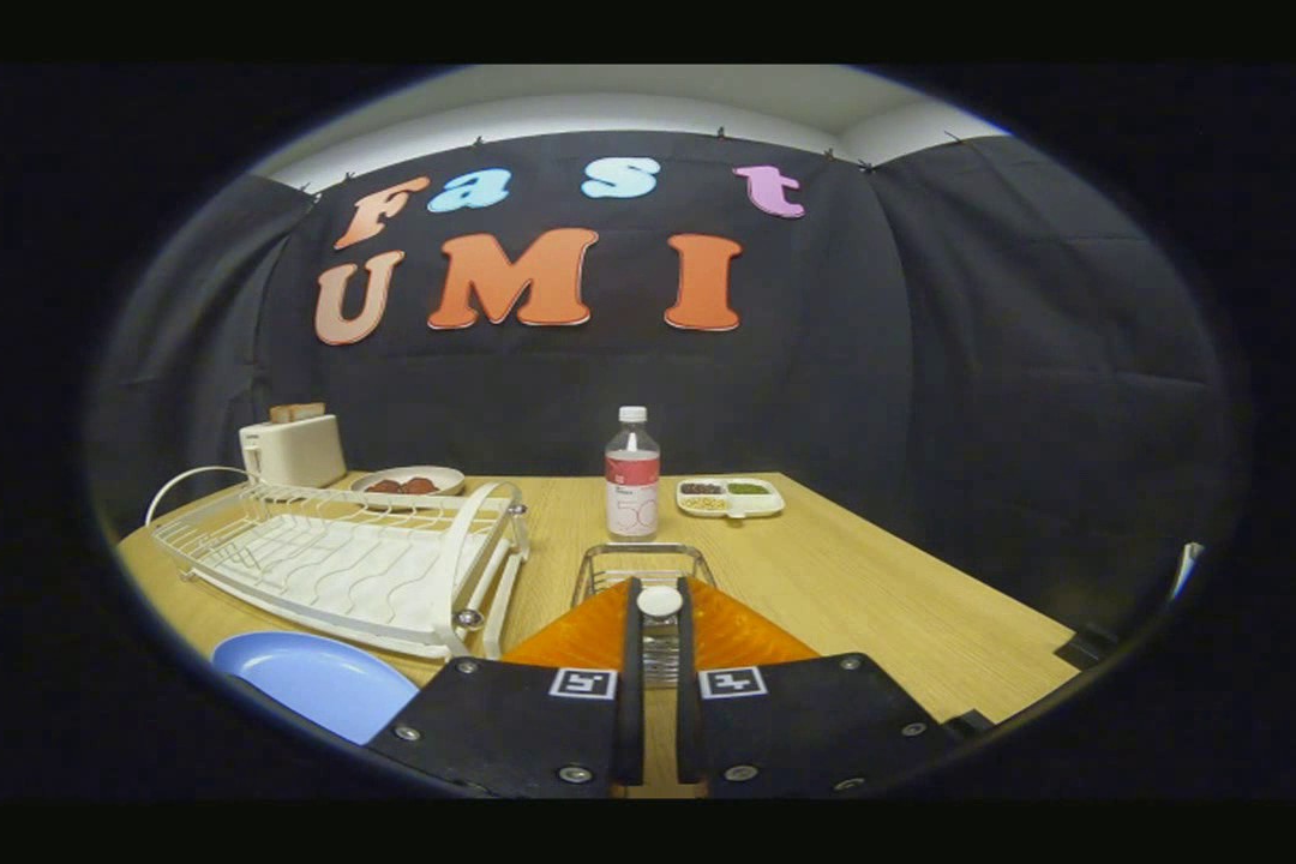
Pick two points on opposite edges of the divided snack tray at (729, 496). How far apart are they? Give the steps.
True size ≈ 16.6 cm
Opposite edges: (675, 498), (783, 498)
Size in pixels = 783 − 675 = 108 px
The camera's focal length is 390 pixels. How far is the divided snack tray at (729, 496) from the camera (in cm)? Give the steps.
Depth = focal length × true size / size in pixels = 390 × 16.6 / 108 = 59.9 cm
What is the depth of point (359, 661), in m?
0.159
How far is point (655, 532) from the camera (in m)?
0.454
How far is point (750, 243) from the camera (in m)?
0.728
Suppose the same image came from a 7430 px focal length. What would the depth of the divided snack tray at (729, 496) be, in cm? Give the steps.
Depth = focal length × true size / size in pixels = 7430 × 16.6 / 108 = 1142.0 cm
